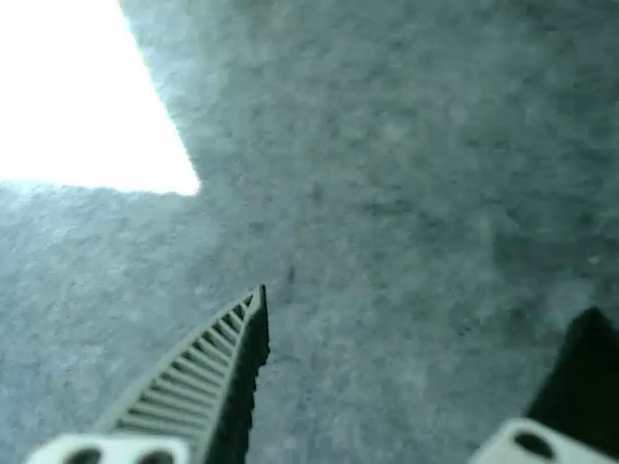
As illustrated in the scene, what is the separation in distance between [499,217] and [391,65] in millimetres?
75

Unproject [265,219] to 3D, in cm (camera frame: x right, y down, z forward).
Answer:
(-1.6, -0.3, 19.0)

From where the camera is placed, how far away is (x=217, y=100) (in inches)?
7.44

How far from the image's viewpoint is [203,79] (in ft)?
0.62

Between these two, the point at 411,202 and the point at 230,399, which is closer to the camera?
the point at 230,399

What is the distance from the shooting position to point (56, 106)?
0.654 ft

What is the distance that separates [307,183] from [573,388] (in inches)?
5.04

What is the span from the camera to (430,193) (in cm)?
18.0

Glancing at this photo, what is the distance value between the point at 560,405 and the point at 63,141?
20.8 centimetres

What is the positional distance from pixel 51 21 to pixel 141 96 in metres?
0.05

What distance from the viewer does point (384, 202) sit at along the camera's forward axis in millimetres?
182

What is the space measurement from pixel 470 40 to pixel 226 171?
0.11 m

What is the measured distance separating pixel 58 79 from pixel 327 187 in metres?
0.13

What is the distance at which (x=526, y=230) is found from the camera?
176mm

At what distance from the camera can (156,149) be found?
0.637 ft

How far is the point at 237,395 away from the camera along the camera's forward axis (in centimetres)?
9.2

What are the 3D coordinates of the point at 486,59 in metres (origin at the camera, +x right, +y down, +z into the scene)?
(0.073, -0.066, 0.174)

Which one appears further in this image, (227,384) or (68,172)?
(68,172)

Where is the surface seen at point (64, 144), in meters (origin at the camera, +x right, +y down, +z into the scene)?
(-0.107, -0.037, 0.200)

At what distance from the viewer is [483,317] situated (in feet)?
0.59
